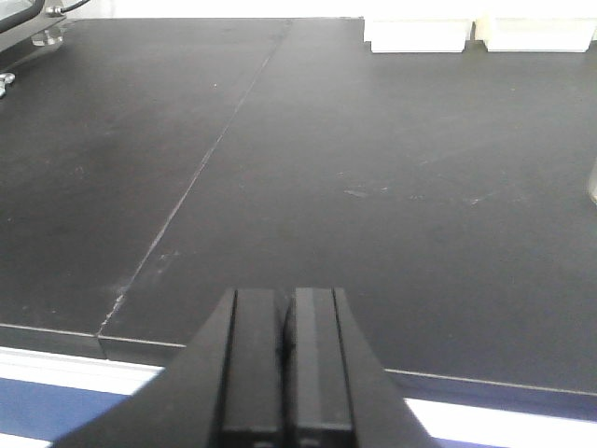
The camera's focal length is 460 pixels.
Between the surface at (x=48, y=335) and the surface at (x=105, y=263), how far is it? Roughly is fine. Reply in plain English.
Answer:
The surface at (x=48, y=335) lies at a distance from the surface at (x=105, y=263) of about 2 inches.
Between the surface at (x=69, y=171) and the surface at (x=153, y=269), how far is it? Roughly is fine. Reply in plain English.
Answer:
The surface at (x=69, y=171) lies at a distance from the surface at (x=153, y=269) of about 7 inches.
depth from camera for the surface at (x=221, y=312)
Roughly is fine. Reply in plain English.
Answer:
The surface at (x=221, y=312) sits 4 inches from the camera.
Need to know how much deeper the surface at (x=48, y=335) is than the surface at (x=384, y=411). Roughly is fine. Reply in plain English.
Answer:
In this image, the surface at (x=48, y=335) is behind the surface at (x=384, y=411) by roughly 10 inches.
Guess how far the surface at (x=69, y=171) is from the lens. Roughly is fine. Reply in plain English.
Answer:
In this image, the depth of the surface at (x=69, y=171) is roughly 18 inches.
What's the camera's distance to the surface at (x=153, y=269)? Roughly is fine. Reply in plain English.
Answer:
From the viewpoint of this photo, the surface at (x=153, y=269) is 13 inches away.
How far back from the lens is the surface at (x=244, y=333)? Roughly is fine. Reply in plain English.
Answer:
The picture puts the surface at (x=244, y=333) at a depth of 4 inches.
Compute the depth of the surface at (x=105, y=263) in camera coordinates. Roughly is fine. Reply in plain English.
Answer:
The surface at (x=105, y=263) sits 13 inches from the camera.
